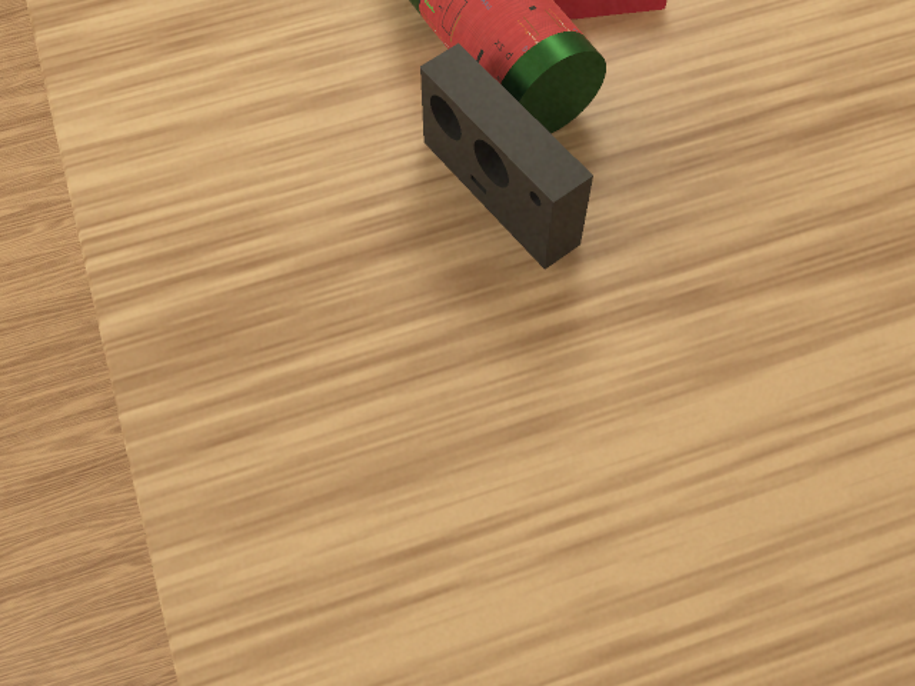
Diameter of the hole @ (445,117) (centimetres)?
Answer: 2.5
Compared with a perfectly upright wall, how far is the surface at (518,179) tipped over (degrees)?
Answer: 1
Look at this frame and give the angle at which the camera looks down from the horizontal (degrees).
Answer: 63
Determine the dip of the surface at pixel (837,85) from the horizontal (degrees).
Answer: 0
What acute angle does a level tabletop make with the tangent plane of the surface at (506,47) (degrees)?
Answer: 37
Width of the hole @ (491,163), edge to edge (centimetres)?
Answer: 2.6
